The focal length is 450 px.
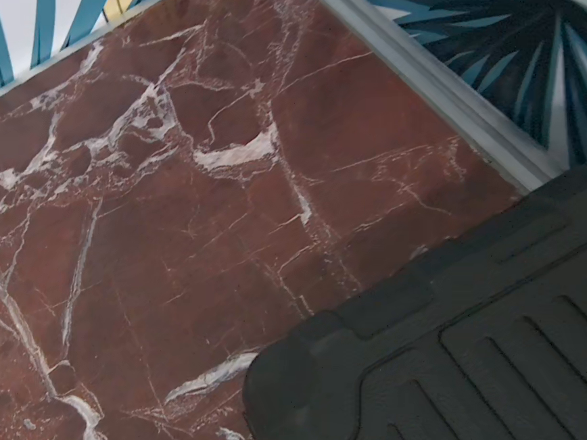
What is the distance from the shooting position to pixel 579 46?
1.162ft

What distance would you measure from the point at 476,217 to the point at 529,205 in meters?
0.081

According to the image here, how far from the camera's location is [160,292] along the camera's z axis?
0.990ft

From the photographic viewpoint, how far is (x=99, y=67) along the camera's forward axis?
40.6 centimetres

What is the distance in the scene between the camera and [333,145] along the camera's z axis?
357 millimetres

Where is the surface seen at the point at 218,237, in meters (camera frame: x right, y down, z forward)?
(-0.054, 0.011, 0.322)

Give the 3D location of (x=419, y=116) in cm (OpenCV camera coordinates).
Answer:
(8.1, -6.5, 36.7)

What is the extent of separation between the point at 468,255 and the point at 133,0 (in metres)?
0.404

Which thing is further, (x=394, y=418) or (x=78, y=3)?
(x=78, y=3)

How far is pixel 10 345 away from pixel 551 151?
420mm

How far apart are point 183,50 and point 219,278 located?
0.692ft

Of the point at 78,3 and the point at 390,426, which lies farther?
the point at 78,3

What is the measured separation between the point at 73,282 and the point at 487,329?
0.252 metres

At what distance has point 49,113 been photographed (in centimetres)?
38.2

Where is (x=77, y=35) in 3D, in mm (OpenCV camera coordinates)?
(-222, -179, 448)

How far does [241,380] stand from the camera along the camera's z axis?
27.6cm

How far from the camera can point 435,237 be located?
12.68 inches

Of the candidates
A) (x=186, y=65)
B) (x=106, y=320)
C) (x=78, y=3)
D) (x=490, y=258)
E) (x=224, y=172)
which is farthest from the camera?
(x=78, y=3)

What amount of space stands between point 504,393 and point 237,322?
0.147m

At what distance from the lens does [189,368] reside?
0.913ft

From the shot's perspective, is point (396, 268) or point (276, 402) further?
point (396, 268)

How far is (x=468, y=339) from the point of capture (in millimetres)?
213

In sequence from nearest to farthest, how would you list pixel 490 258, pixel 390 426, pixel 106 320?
pixel 390 426
pixel 490 258
pixel 106 320
